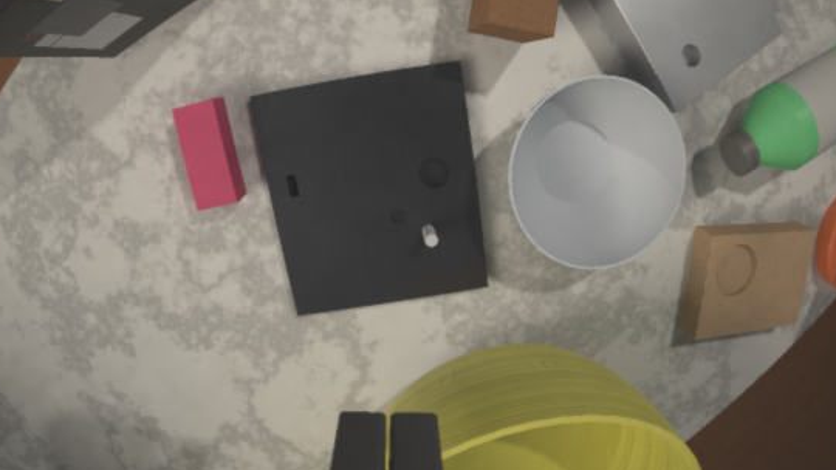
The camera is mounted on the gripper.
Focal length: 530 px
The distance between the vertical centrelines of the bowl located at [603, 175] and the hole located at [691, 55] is 99 millimeters.
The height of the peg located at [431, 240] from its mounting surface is 21 millimeters.
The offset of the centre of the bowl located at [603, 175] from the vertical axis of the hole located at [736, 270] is 151 millimeters.
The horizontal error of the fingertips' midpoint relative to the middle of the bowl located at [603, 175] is 127 millimeters.
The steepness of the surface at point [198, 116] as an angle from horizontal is 0°.
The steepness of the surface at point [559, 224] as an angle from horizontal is 52°.
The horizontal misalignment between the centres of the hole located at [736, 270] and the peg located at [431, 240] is 231 millimeters.
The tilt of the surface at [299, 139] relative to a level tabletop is 0°.
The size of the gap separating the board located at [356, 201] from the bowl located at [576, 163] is 27 millimeters.
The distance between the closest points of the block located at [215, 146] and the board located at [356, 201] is 16 millimeters.
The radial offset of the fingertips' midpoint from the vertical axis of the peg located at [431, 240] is 40 millimeters.
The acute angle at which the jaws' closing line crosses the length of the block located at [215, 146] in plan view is 78°.
